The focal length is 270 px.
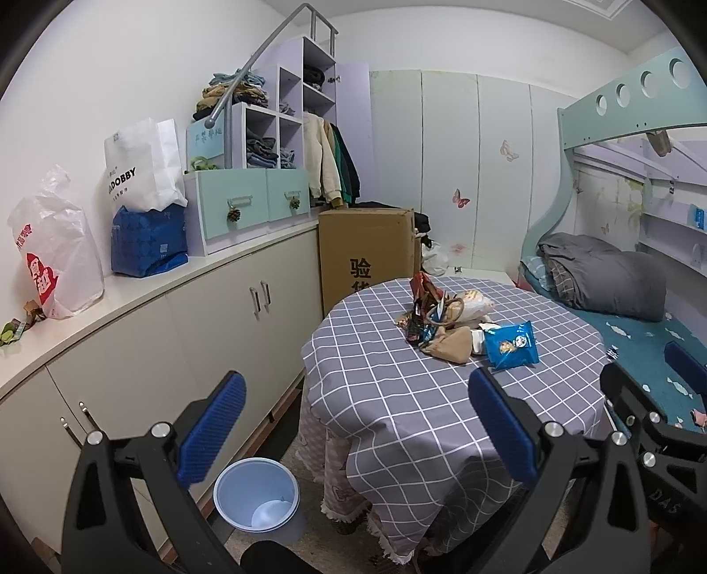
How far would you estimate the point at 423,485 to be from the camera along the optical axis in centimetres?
25.6

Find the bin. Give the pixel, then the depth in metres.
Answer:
[256,495], 0.686 metres

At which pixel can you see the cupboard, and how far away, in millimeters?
(199, 318), 698 millimeters

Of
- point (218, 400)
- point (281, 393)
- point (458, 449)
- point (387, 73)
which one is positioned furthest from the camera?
point (387, 73)

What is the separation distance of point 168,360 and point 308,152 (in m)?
1.238

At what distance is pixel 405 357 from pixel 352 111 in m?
1.821

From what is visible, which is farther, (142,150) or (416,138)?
(416,138)

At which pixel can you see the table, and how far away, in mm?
[398, 398], 320 mm

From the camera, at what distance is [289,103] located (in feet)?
3.949

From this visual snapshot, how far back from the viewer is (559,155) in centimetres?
130.5

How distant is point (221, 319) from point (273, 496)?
2.087ft

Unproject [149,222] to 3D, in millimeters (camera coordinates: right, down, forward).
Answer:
(-610, -216, 612)

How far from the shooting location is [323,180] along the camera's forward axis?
4.586 ft

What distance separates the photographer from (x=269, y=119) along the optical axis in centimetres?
104.3

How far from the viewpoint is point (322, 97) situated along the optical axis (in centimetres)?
143.8

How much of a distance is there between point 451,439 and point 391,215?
3.569ft

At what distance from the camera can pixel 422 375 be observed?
0.360 metres

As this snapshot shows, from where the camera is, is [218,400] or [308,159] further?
[308,159]

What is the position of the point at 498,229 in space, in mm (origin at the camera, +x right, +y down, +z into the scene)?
(1004, -464, 1682)

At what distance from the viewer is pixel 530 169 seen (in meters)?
1.436
